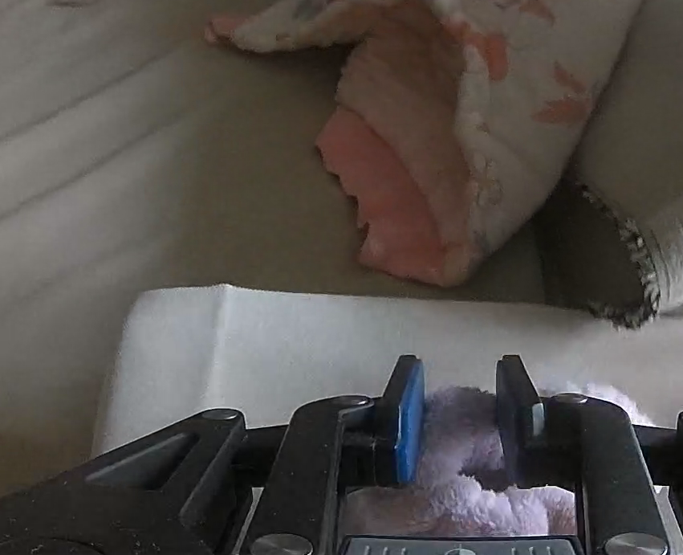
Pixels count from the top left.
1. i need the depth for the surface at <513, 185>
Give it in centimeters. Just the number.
33.9
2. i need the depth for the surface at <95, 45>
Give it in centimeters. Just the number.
46.9
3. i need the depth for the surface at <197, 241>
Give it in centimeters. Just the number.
34.2
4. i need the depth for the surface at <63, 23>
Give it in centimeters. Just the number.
49.4
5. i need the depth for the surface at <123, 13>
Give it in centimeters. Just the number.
51.9
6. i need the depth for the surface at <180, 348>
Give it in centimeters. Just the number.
21.0
